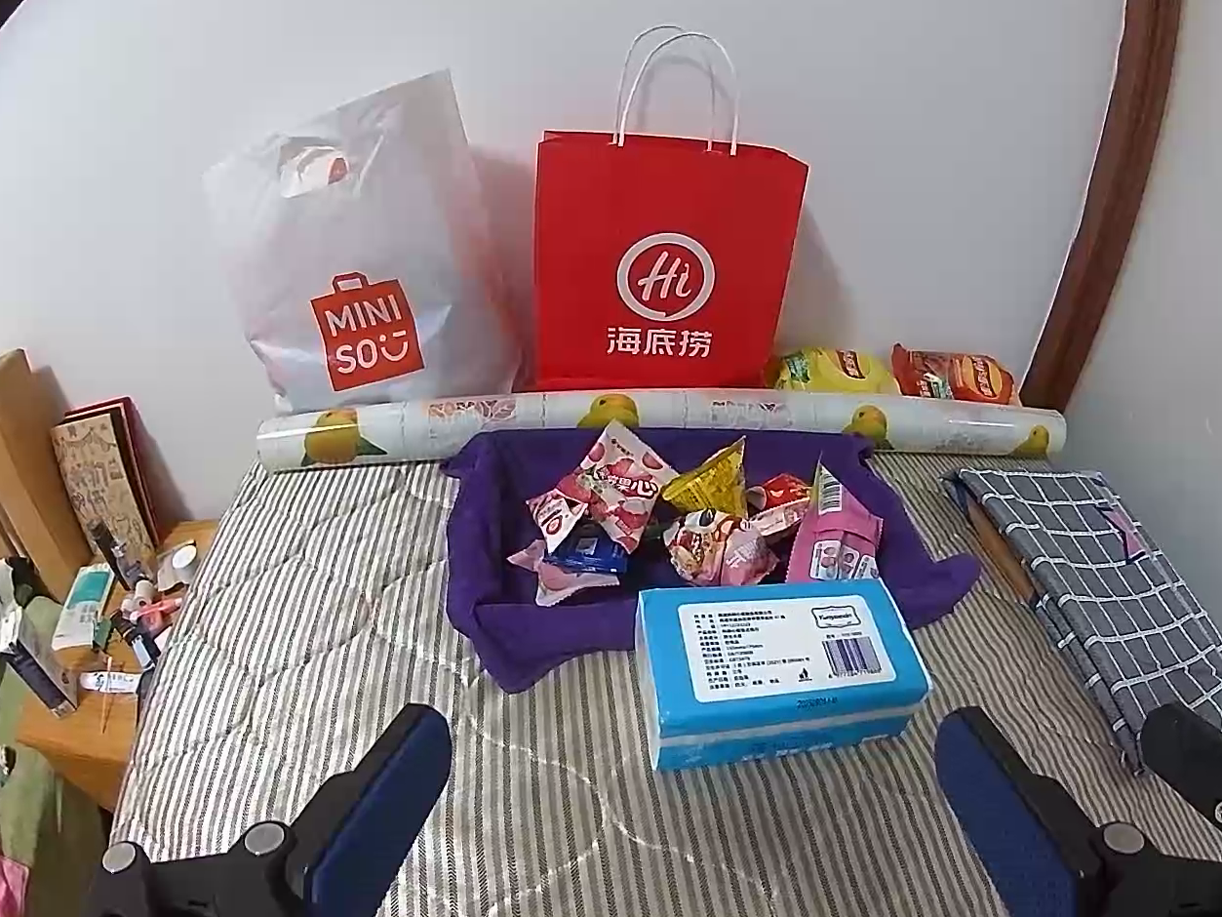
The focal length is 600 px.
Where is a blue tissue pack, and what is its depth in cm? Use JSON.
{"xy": [777, 665], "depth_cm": 30.9}
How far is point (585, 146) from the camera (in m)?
0.39
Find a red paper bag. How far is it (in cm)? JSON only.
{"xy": [665, 254], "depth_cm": 46.5}
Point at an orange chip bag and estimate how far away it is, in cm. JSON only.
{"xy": [958, 373], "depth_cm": 67.3}
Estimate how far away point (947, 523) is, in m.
0.53
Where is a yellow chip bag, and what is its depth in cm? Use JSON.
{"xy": [831, 368], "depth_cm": 62.4}
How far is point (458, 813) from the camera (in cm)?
27.7
